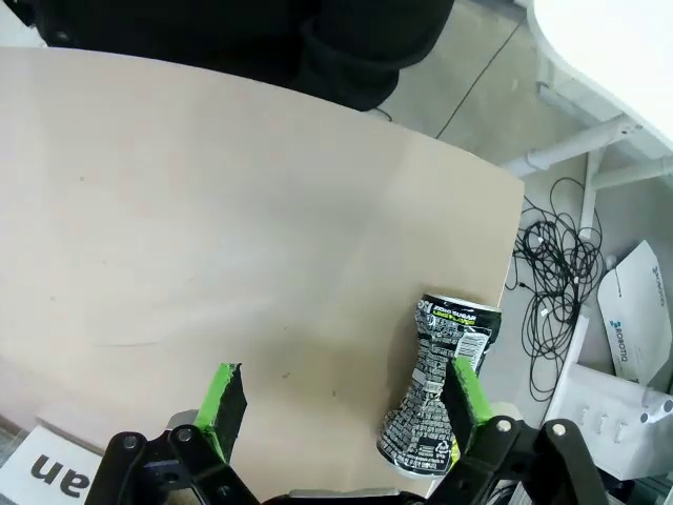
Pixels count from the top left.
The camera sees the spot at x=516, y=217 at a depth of 25.7 centimetres.
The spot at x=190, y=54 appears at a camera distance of 24.0 centimetres.
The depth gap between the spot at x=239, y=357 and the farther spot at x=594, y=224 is 98.0 centimetres.
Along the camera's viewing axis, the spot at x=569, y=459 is 7.5 centimetres out.
